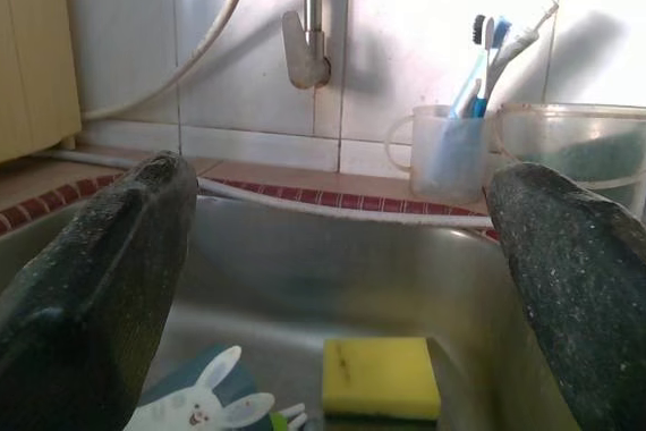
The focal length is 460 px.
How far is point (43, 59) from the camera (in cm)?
45.9
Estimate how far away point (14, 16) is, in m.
0.419
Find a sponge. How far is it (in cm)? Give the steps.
Pixel: (374, 377)
Opposite edges: (324, 375), (435, 379)
Apparent size = sqrt((435 - 324)^2 + (379 - 375)^2) = 111 px
True size ≈ 9.0 cm
Distance = focal length * true size / apparent size = 460 * 9.0 / 111 = 37.3 cm
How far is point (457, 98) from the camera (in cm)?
38.0
